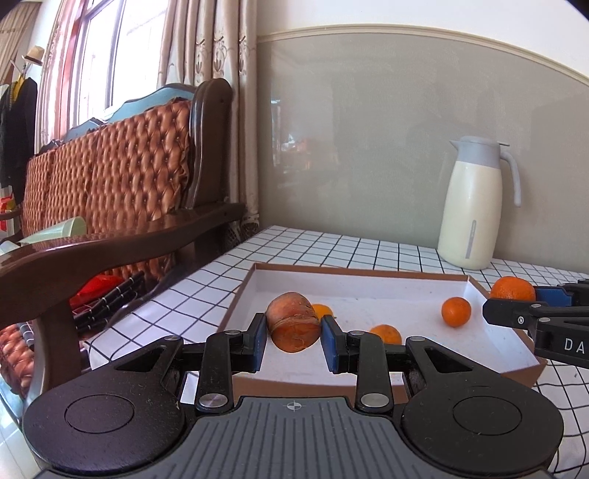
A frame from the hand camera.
Query: Is the wooden sofa @ (122,177) farther from the camera than the wrinkled brown-orange fruit @ (292,326), or is it the other way around?
Result: the wooden sofa
Query: Depth reading at the shallow white box @ (257,280) in inches? Roughly is fine.
Result: ~15 inches
Query: Camera-wise, point (490,264) or point (379,308), which is closer?
Result: point (379,308)
Query: Quick one: depth of point (385,340) in inches? Roughly is fine.
Result: ~10 inches
Query: How far does the camera sit from point (110,184) in inches? Roughly is fine.
Result: ~27 inches
Query: Do you think point (204,55) or point (61,244) is closer to the camera?
Result: point (61,244)
